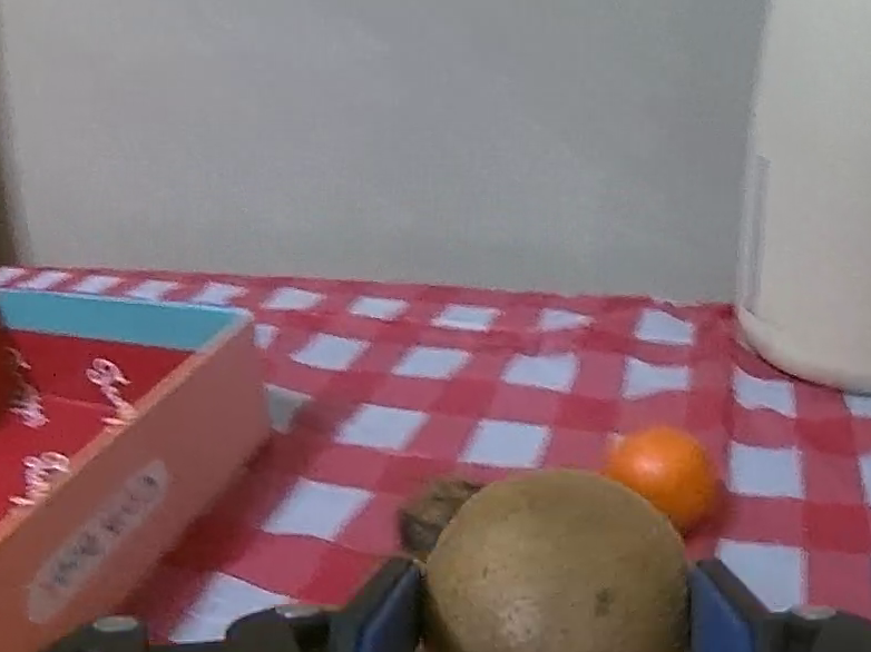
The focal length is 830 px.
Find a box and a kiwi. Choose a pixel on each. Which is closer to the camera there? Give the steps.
Box: pixel (23, 451), depth ≈ 32.4 cm
Kiwi: pixel (556, 616), depth ≈ 11.2 cm
Comparison: 11.2 < 32.4
Closer to the camera: kiwi
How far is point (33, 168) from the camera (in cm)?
58.8
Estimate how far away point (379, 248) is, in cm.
55.4
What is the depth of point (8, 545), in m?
0.188
